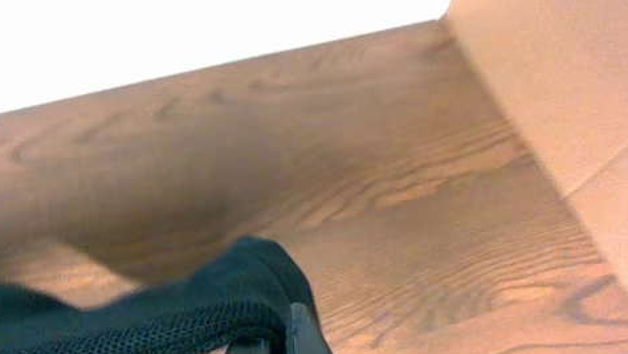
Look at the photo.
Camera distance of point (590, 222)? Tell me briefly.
About 63.6 centimetres.

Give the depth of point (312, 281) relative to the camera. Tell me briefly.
58.1 centimetres from the camera.

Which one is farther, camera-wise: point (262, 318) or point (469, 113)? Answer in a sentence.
Point (469, 113) is further.

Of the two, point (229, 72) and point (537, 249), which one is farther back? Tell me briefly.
Point (229, 72).

